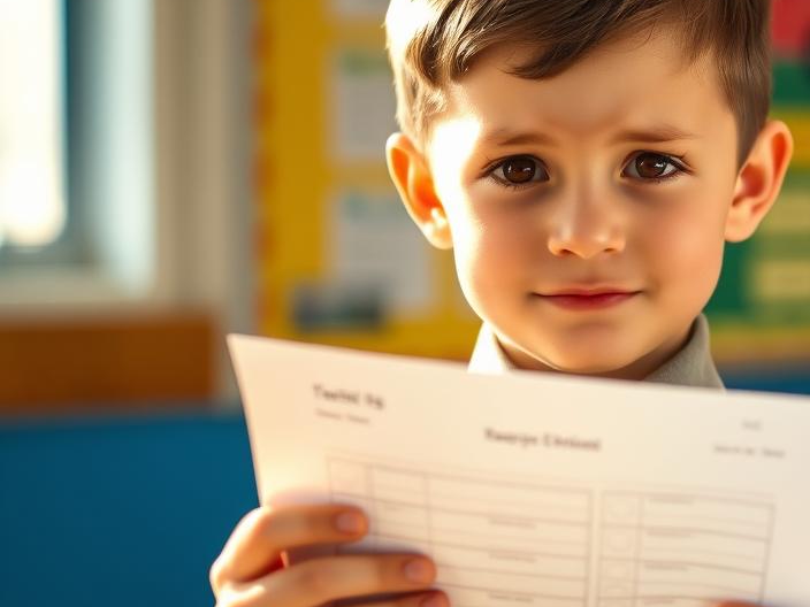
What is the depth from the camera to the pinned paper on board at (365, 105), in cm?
315.2
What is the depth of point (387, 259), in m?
3.205
